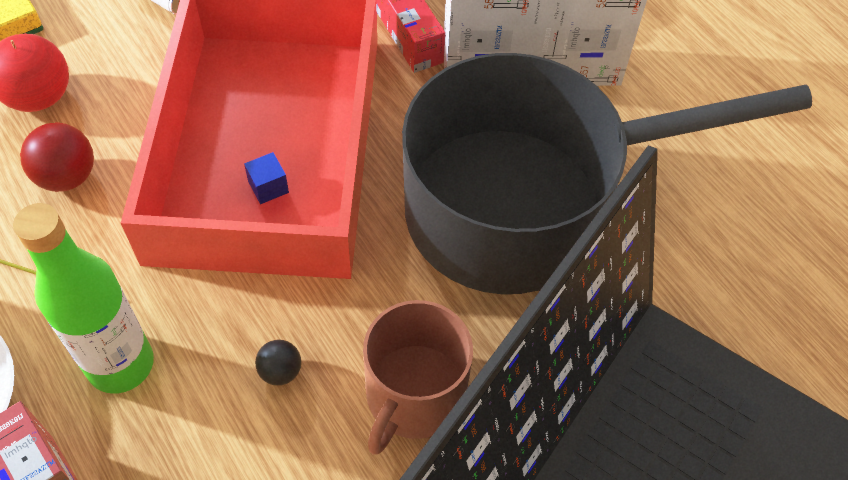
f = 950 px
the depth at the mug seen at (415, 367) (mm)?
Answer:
846mm, roughly.
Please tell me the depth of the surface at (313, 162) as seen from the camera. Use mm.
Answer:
963mm or so.
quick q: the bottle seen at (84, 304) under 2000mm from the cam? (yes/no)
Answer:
yes
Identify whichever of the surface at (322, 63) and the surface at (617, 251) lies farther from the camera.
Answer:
The surface at (322, 63) is deeper.
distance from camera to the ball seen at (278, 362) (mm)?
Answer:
About 809mm.
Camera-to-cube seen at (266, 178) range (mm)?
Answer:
The cube seen at (266, 178) sits about 914mm away.
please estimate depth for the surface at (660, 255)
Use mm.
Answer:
The camera is 919mm from the surface at (660, 255).
